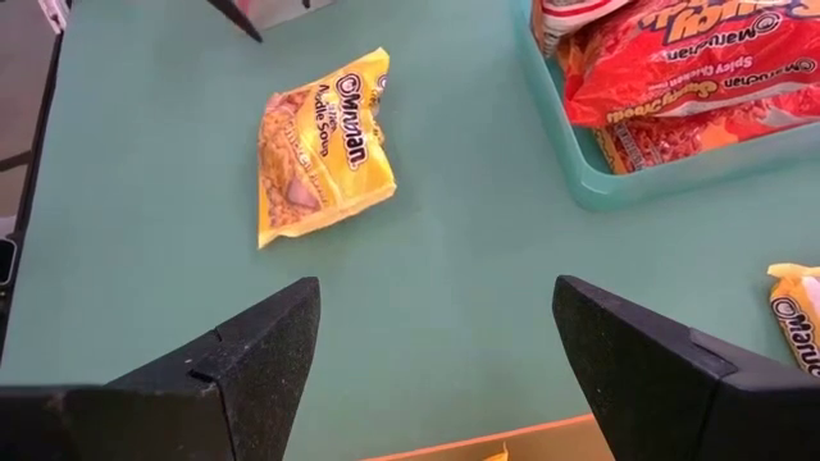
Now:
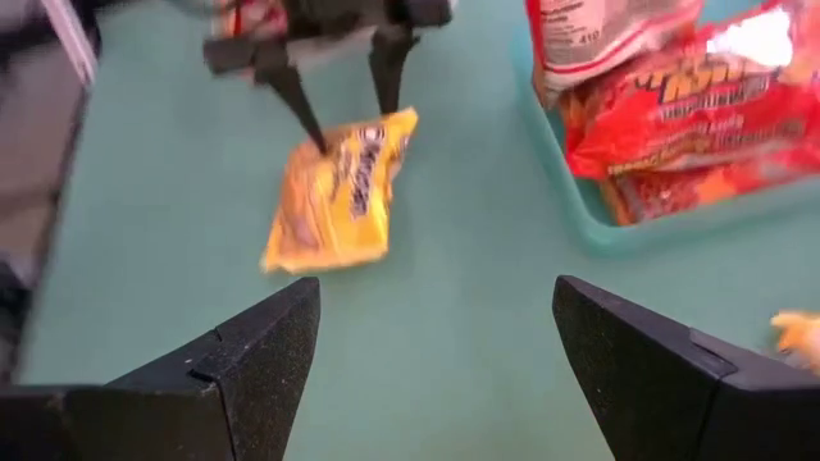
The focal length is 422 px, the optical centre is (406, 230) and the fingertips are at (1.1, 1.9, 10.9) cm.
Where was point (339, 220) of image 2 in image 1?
[338, 172]
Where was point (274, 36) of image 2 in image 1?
out of view
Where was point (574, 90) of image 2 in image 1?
[575, 34]
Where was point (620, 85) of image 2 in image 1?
[623, 27]
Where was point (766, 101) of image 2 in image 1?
[778, 38]
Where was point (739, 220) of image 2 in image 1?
[741, 168]
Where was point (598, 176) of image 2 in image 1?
[597, 123]
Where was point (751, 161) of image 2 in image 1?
[757, 106]
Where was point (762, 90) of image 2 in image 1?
[775, 25]
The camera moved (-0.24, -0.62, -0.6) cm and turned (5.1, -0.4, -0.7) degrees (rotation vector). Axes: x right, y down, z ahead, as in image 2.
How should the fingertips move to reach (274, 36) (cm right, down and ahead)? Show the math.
Same point in image 1: out of view, so can't triangulate
Depth ≈ 29.2 cm
Right of the camera ≈ -9.2 cm
Down from the camera ≈ -13.6 cm
From the fingertips = (right, down, depth) - fingertips = (-9.2, -13.6, 29.2) - (1.1, 1.9, 10.9) = (-10.3, -15.5, 18.3) cm
Between the fingers? no
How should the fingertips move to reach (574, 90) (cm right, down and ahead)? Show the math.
Same point in image 1: (575, 34)
Lens distortion: small
Without the rotation = (575, 34) rotated by (-5.1, 0.4, 0.7) degrees = (574, 79)
Parallax in y = 79 - 90 = -11 px
Pixels from centre = 79 - 230 = -151 px
Depth = (focal length × move down - pixels from centre × move ahead) / parallax = (422 × (-0.62) - (-151) × (-0.6)) / (-11) = (-261.64 - 90.6) / (-11) = -352.24 / (-11) = 32.0 cm
Right of the camera ≈ 12.9 cm
Down from the camera ≈ -10.8 cm
From the fingertips = (right, down, depth) - fingertips = (12.9, -10.8, 32.0) - (1.1, 1.9, 10.9) = (11.8, -12.7, 21.1) cm
Between the fingers? no
